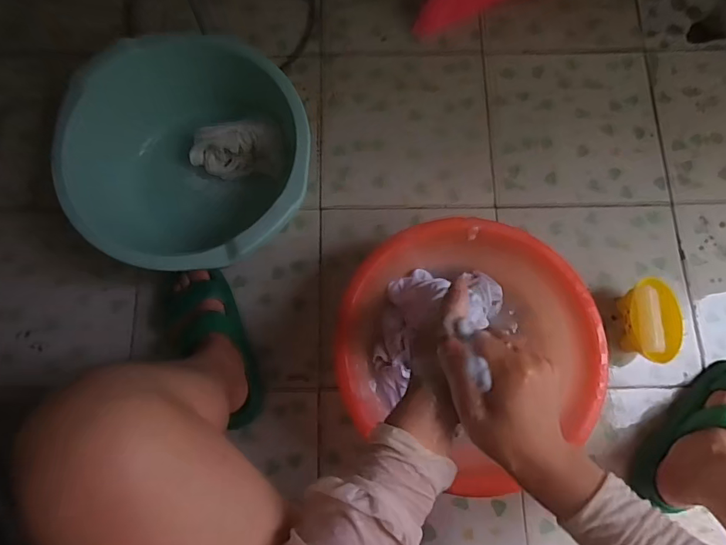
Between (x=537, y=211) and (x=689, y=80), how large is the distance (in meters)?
0.389

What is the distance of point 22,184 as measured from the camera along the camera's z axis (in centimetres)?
78.8

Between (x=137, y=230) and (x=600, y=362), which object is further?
(x=137, y=230)

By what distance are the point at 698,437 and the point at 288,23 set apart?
3.124 feet

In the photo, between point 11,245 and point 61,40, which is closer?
point 11,245

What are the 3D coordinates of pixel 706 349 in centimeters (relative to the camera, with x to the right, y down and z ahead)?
(54.5, 12.2, 73.5)

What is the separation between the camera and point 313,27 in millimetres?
879

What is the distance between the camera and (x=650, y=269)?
763 millimetres

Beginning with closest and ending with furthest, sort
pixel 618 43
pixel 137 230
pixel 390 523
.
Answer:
pixel 390 523, pixel 137 230, pixel 618 43

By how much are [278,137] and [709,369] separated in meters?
0.779

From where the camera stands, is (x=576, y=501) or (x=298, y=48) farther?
(x=298, y=48)

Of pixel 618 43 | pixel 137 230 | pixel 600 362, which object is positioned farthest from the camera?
pixel 618 43

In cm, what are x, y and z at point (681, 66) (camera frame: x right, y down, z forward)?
(58.8, -38.0, 85.4)

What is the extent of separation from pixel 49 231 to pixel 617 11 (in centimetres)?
112.9

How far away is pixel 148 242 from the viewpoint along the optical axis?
69.9 cm

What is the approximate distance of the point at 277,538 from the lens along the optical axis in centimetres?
32.4

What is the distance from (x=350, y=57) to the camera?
855 mm

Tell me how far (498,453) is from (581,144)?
26.01 inches

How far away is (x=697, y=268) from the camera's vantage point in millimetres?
765

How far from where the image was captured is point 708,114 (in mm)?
833

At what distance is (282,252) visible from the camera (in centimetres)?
76.9

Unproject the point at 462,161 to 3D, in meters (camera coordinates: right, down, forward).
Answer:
(0.172, -0.194, 0.792)

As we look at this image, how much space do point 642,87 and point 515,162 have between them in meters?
0.287
